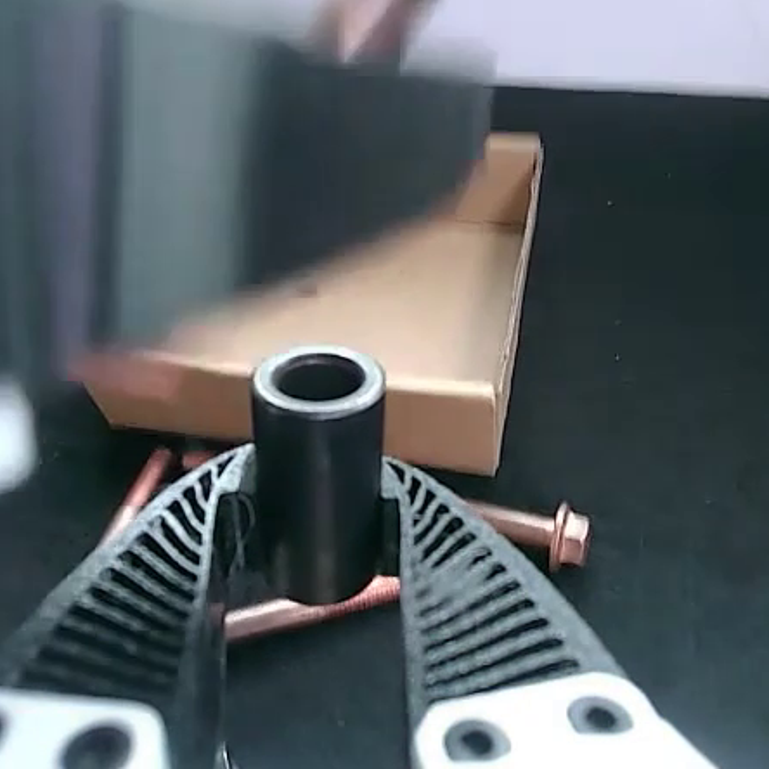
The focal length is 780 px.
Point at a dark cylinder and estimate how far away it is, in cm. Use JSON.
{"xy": [300, 439], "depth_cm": 10.8}
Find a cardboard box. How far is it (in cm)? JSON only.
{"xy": [426, 300], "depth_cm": 34.5}
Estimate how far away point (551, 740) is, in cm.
7.4
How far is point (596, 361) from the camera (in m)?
0.318
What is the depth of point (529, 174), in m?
0.359
